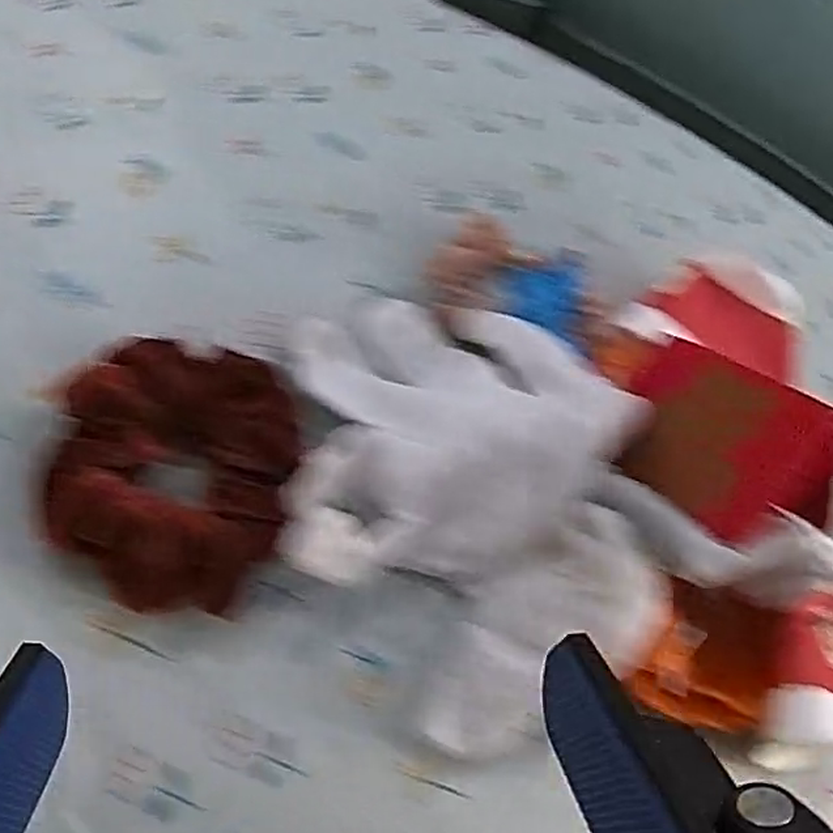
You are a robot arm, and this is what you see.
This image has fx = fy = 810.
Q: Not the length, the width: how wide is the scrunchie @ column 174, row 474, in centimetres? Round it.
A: It measures about 7 centimetres.
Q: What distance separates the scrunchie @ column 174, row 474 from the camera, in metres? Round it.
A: The camera is 0.23 metres from the scrunchie @ column 174, row 474.
